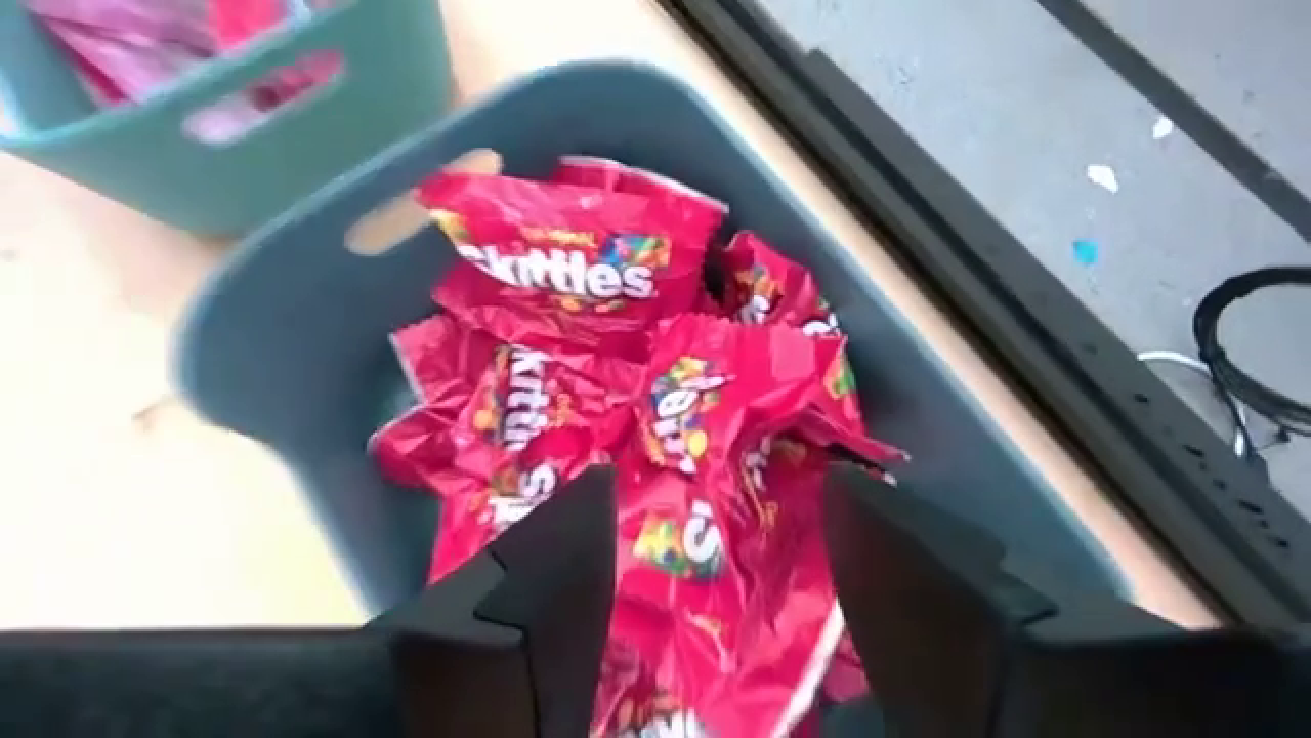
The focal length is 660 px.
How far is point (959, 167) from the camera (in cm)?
124.1
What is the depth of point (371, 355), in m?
0.209
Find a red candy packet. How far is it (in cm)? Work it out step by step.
Position in the image: (580, 267)
Opposite edges: (460, 253), (702, 285)
Size in the image = √((702 − 460)² + (285 − 253)²) = 244 px
True size ≈ 6.5 cm
Distance = focal length × true size ÷ size in the image = 660 × 6.5 ÷ 244 = 17.6 cm
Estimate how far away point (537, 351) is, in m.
0.205
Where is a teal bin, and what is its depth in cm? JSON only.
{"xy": [201, 185], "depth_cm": 20.6}
